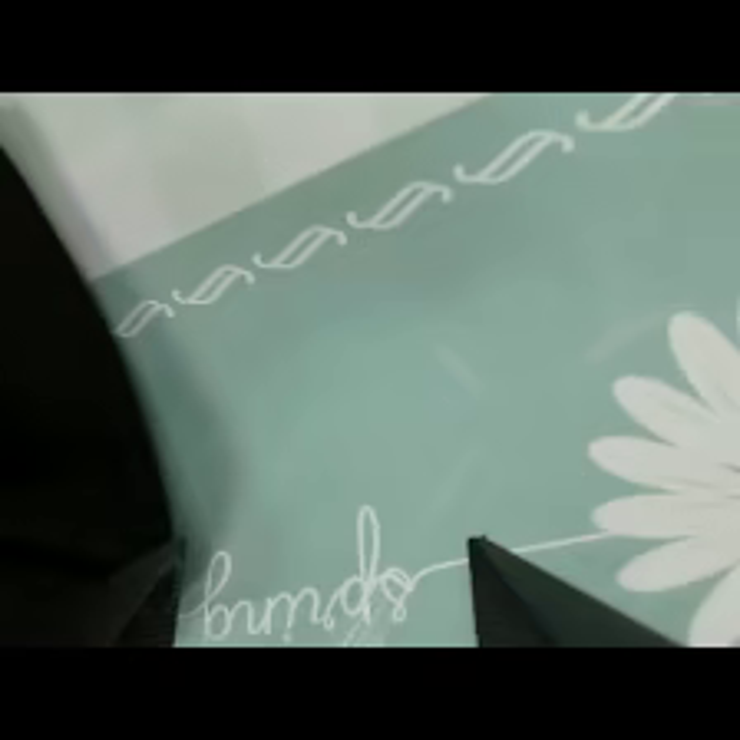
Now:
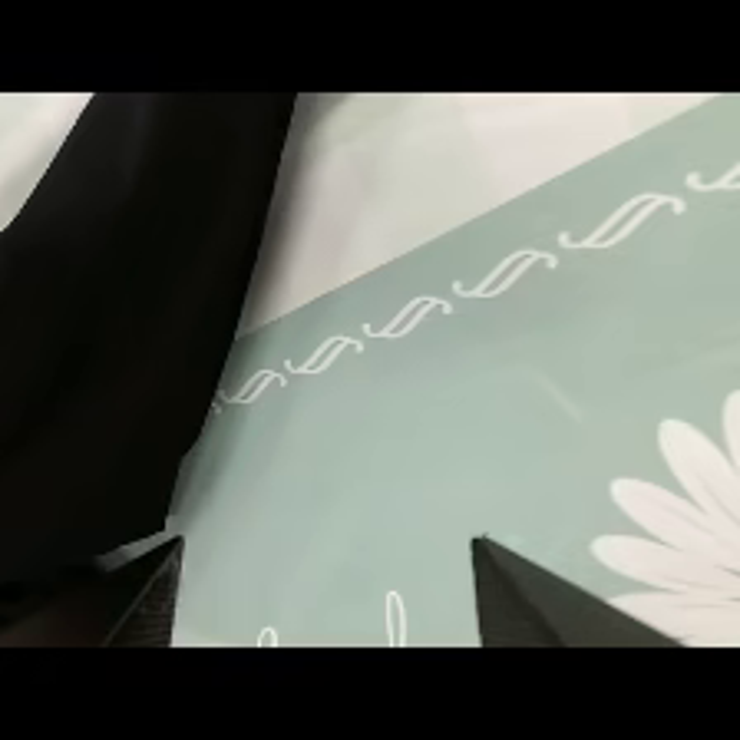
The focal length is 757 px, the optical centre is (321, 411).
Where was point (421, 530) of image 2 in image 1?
[407, 445]
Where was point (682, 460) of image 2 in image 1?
[692, 362]
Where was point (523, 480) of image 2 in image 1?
[522, 389]
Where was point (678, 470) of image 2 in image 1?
[687, 373]
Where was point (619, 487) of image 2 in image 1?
[624, 392]
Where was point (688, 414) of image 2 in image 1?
[702, 314]
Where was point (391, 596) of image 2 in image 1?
[371, 516]
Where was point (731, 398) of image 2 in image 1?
out of view
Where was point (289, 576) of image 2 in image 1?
[255, 502]
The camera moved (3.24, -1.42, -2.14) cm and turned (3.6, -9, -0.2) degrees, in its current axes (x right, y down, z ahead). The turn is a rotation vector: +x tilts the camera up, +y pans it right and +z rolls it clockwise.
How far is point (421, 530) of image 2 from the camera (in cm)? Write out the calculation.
In image 1: (407, 445)
Lens distortion: small
Without the rotation = (407, 445) rotated by (-3.6, 9, 0.2) degrees = (531, 495)
Parallax in x = 531 - 421 = 110 px
Pixels from centre = 531 - 321 = 210 px
Depth = (focal length * move right - pixels from centre * move ahead) / parallax = (757 * 3.24 - 210 * (-2.14)) / 110 = (2452.68 - (-449.4)) / 110 = 2902.08 / 110 = 26.4 cm
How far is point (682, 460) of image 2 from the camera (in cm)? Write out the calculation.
In image 1: (692, 362)
Lens distortion: small
Without the rotation = (692, 362) rotated by (-3.6, 9, 0.2) degrees = (852, 409)
Parallax in x = 852 - 682 = 170 px
Pixels from centre = 852 - 321 = 531 px
Depth = (focal length * move right - pixels from centre * move ahead) / parallax = (757 * 3.24 - 531 * (-2.14)) / 170 = (2452.68 - (-1136.34)) / 170 = 3589.02 / 170 = 21.1 cm
